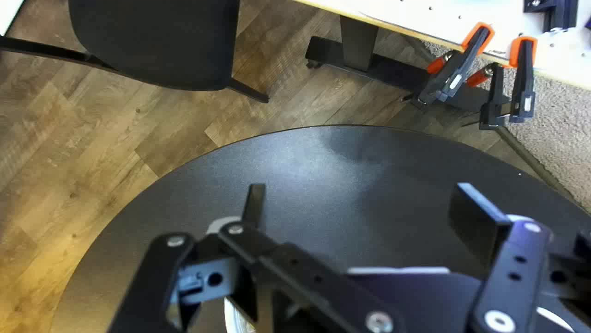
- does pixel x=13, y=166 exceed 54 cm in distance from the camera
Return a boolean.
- true
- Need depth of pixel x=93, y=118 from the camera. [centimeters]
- 127.7 cm
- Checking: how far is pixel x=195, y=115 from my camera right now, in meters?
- 1.239 m
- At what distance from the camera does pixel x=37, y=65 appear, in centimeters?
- 128.6 cm
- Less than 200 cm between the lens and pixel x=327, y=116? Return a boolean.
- true
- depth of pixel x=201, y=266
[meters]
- 0.110 m
